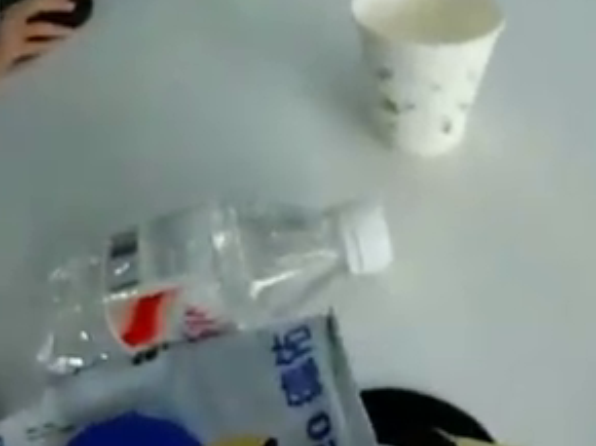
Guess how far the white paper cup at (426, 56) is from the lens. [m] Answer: approx. 0.169 meters
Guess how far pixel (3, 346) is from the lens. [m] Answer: approx. 0.213 meters
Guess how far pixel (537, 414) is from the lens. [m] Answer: approx. 0.151 meters
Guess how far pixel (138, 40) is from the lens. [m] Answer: approx. 0.354 meters
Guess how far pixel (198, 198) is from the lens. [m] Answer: approx. 0.242 meters
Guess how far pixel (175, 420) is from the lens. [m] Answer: approx. 0.150 meters
